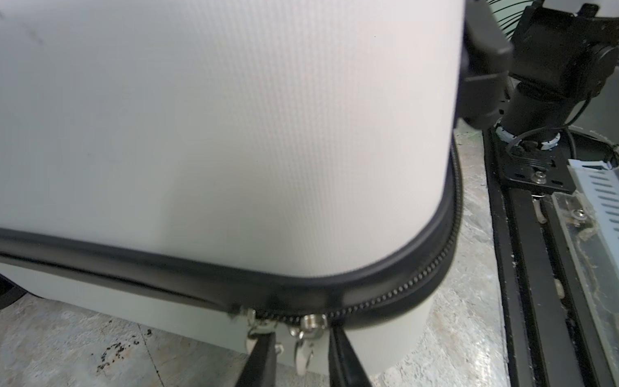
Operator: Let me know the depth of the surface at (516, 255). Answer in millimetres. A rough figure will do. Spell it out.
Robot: Two hundred sixty-five millimetres.
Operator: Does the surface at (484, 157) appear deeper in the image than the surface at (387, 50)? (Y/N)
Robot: Y.
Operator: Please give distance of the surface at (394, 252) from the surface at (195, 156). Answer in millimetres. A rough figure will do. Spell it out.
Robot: Fifty-nine millimetres.
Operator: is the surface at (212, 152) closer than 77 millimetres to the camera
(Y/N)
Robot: Y.
